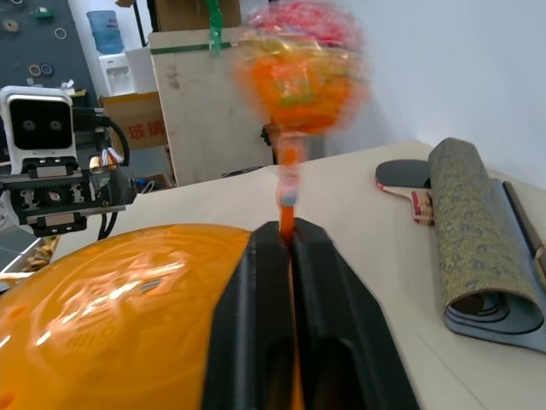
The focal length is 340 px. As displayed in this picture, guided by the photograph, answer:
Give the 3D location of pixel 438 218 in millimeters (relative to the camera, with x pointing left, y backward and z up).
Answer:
(-224, -434, -18)

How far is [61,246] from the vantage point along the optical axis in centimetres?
50.7

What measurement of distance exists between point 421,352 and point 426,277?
0.364ft

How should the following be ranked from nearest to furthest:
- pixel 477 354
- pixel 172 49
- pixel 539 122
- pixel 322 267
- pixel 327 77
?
pixel 322 267
pixel 327 77
pixel 477 354
pixel 539 122
pixel 172 49

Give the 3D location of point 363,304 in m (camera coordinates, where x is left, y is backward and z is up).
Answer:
(-0.019, -0.064, -0.019)

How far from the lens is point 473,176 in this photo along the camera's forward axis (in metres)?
0.468

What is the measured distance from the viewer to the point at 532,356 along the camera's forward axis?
0.293m

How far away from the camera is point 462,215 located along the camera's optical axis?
1.313 ft

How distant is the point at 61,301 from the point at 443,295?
0.339 metres

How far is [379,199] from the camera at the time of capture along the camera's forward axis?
574 mm

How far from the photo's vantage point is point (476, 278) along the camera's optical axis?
31.4 centimetres

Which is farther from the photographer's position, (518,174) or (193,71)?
(193,71)

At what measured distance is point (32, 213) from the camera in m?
0.246

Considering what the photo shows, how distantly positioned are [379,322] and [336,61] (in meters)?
0.077

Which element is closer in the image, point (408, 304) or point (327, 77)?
point (327, 77)

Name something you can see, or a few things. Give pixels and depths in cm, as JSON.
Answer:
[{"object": "lollipop", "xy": [299, 73], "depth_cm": 10.0}]

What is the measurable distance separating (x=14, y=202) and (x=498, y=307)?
1.436 ft

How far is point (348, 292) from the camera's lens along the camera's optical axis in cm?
6.6
